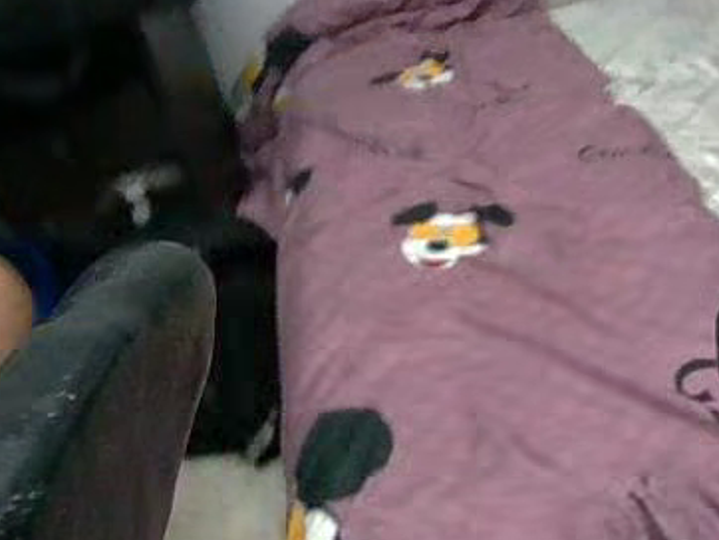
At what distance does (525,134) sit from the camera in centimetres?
96.8

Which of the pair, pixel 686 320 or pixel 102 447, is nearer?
pixel 102 447

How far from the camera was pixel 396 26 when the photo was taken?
4.434 ft

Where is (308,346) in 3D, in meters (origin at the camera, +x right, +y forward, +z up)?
(-0.046, 0.759, -0.071)

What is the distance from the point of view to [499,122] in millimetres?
1014

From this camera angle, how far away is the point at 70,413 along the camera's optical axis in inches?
2.59

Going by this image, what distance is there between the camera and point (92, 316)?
77 mm

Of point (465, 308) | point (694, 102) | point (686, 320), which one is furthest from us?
point (694, 102)

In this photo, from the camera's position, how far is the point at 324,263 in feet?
2.823

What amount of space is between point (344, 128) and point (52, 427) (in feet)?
3.503

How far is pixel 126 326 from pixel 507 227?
2.503ft

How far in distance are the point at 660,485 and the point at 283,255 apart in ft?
1.852

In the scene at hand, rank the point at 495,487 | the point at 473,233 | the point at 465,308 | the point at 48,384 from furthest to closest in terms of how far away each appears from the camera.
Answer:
the point at 473,233
the point at 465,308
the point at 495,487
the point at 48,384

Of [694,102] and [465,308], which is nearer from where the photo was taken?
[465,308]

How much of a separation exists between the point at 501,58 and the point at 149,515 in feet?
3.877

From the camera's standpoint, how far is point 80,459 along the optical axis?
66 millimetres

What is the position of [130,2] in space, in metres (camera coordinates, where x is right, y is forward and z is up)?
(-0.280, 1.005, 0.328)

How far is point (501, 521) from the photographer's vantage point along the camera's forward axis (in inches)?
20.39

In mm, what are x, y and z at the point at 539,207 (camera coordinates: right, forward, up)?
(187, 829, 65)

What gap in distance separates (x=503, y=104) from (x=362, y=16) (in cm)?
40.4

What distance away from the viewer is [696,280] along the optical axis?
2.136ft

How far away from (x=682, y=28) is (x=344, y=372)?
33.34 inches
